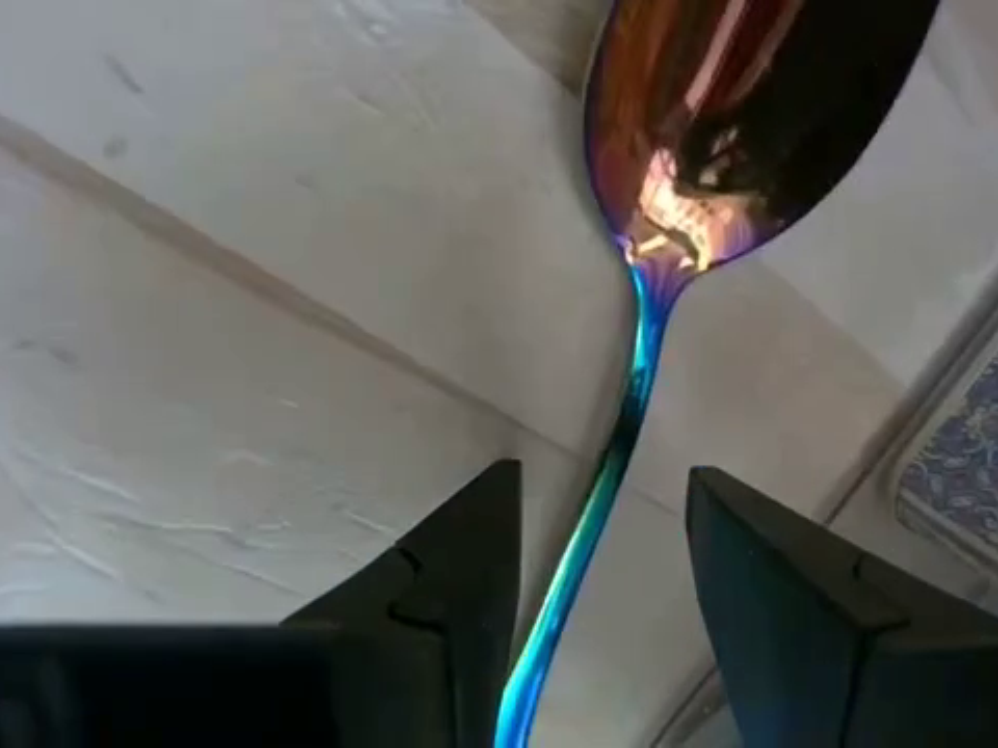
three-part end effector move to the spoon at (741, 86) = Right: 1.6 cm, up: 6.1 cm, forward: 0.3 cm
